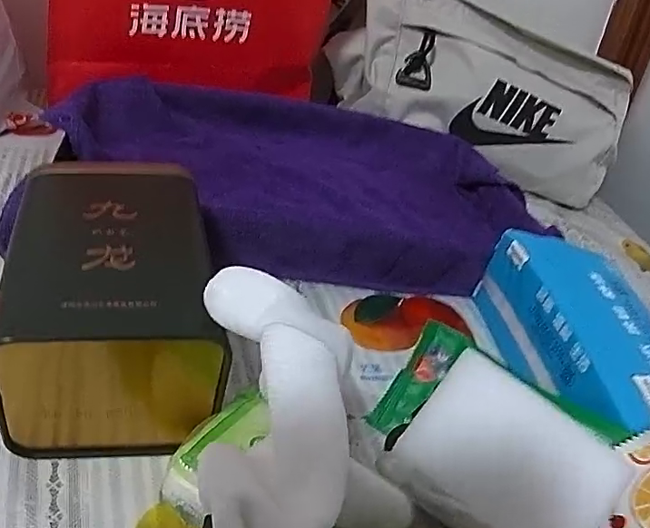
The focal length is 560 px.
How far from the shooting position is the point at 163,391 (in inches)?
6.99

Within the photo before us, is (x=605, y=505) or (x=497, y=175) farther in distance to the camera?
(x=497, y=175)

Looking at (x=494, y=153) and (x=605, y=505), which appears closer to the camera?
(x=605, y=505)

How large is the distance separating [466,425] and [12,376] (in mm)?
154

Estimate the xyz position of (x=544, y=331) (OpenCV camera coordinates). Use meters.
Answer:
(0.115, 0.031, 0.275)

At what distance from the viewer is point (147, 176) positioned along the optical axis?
0.240 m

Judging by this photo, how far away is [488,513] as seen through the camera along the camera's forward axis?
0.175 m

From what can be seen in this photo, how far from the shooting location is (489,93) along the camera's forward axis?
1.656 feet

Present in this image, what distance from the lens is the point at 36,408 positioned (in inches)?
6.48

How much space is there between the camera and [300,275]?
1.010ft

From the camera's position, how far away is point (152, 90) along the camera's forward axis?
419 mm

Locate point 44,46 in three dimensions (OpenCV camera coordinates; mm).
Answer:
(-237, -208, 427)

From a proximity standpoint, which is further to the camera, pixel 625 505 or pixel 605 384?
pixel 605 384

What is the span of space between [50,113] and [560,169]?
0.476 meters

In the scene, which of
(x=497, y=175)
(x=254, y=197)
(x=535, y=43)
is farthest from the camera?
(x=535, y=43)

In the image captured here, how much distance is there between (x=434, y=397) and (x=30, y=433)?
148mm

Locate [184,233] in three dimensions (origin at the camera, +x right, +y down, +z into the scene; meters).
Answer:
(-0.053, -0.013, 0.211)

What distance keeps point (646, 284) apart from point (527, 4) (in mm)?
400

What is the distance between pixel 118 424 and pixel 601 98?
0.587m

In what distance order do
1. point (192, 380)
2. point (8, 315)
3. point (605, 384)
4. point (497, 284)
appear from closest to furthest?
point (8, 315) → point (192, 380) → point (605, 384) → point (497, 284)

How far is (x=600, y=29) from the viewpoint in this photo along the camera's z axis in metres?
0.713

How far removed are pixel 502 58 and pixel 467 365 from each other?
16.15 inches

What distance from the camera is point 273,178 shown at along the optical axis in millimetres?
401
